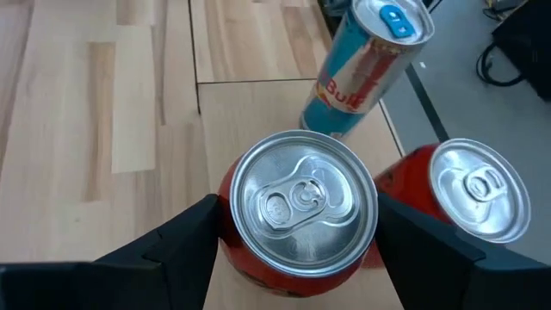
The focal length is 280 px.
Query: How far is the fingertip position from the red can near (296, 202)?
Result: 1.4cm
